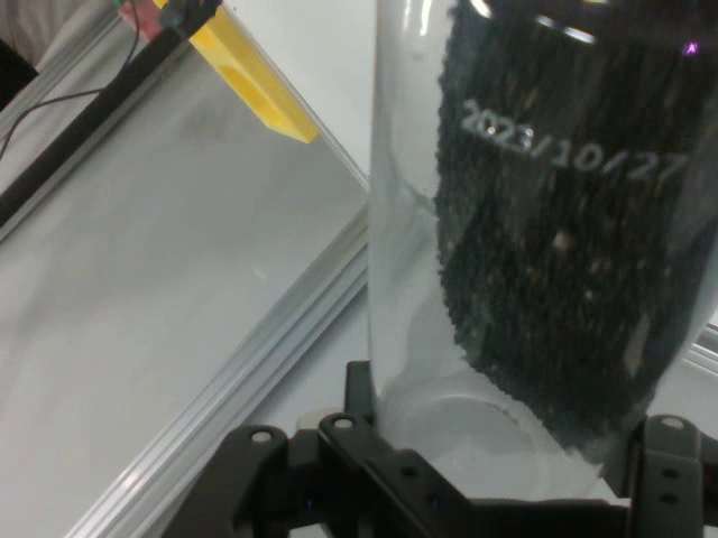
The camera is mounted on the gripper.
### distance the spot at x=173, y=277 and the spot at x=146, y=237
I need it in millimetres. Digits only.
149

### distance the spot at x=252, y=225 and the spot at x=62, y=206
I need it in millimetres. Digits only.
534

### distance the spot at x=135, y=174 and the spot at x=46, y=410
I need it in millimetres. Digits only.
553

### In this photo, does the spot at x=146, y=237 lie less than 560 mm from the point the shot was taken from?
No

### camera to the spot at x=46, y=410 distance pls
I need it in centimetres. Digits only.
108.6

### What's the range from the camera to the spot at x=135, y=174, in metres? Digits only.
1.438

